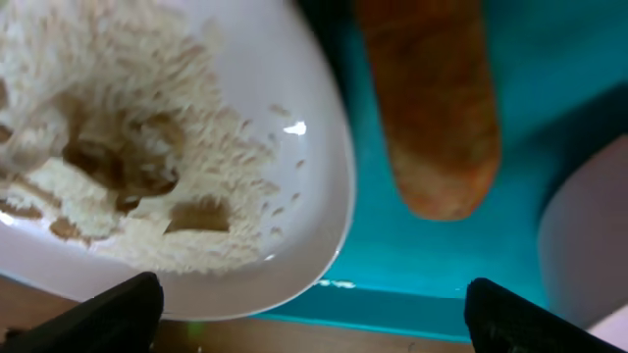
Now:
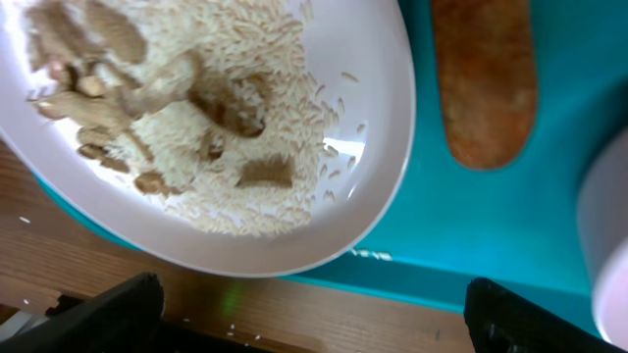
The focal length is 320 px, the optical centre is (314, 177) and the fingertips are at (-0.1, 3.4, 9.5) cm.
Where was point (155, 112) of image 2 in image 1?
[41, 164]
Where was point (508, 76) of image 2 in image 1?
[462, 126]
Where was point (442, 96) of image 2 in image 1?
[387, 139]
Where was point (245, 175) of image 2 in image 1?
[174, 220]
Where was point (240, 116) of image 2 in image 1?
[144, 169]
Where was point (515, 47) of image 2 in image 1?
[468, 90]
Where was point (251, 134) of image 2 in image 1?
[163, 188]
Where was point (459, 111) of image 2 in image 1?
[407, 164]
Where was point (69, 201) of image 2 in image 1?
out of view
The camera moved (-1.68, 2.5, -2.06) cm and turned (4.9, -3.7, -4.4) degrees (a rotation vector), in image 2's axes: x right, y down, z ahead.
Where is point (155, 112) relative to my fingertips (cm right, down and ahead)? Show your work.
Match in image 1: (41, 164)
Lens distortion: small
Without the rotation = (41, 164) rotated by (-4.9, 3.7, 4.4) degrees = (76, 172)
Shift in x = 76 - 155 = -79 px
Pixels from centre = 76 - 314 = -238 px
Depth = (focal length × move right - pixels from centre × move ahead) / shift = (320 × (-1.68) - (-238) × (-2.06)) / (-79) = (-537.6 - 490.28) / (-79) = -1027.88 / (-79) = 13.0 cm
Right of the camera = (x - centre x) × depth / focal length = (155 - 314) × 13.0 / 320 = -6.5 cm
Down from the camera = (y - centre y) × depth / focal length = (112 - 177) × 13.0 / 320 = -2.6 cm
Offset = (right, down, depth) - fingertips = (-6.5, -2.6, 13.0) - (-0.1, 3.4, 9.5) = (-6.4, -6.0, 3.5) cm
Is that point where the fingertips would close? no
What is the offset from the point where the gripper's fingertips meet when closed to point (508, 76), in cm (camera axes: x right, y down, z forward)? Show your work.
Match in image 1: (462, 126)
Lens distortion: small
Without the rotation = (462, 126) rotated by (-4.9, 3.7, 4.4) degrees = (489, 165)
Shift in y = 165 - 76 = 89 px
Pixels from centre = 165 - 177 = -12 px
Depth = (focal length × move down - pixels from centre × move ahead) / shift = (320 × 2.5 - (-12) × (-2.06)) / 89 = (800 - 24.72) / 89 = 775.28 / 89 = 8.7 cm
Right of the camera = (x - centre x) × depth / focal length = (508 - 314) × 8.7 / 320 = 5.3 cm
Down from the camera = (y - centre y) × depth / focal length = (76 - 177) × 8.7 / 320 = -2.7 cm
Offset = (right, down, depth) - fingertips = (5.3, -2.7, 8.7) - (-0.1, 3.4, 9.5) = (5.4, -6.1, -0.8) cm
Is that point where the fingertips would close? no
